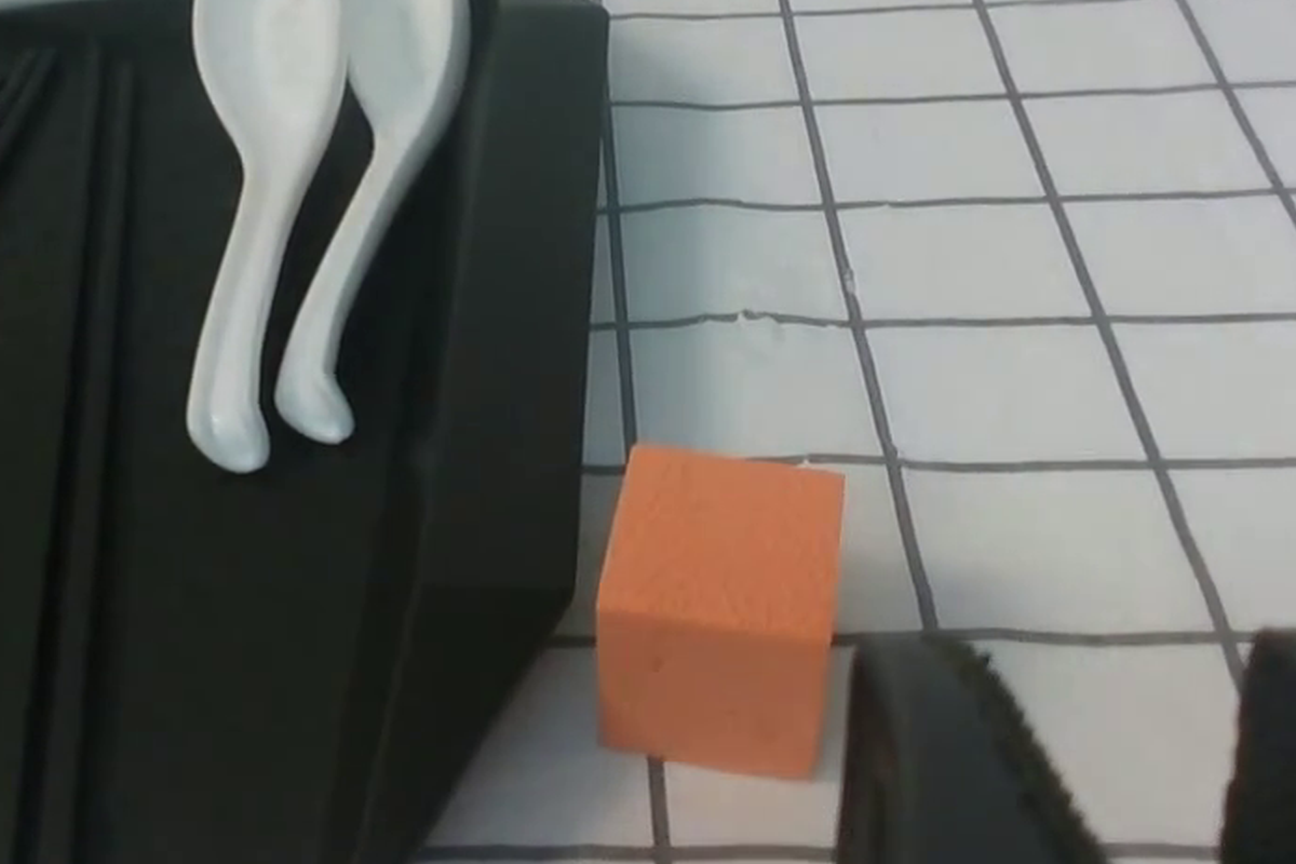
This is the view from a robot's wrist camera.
How long is the orange cube at its longest point, in millimeters? 54mm
Can the hand, opened 10mm, get around the orange cube? Write 1 for yes and 0 for no. 0
So which is further, the orange cube or the tray? The tray
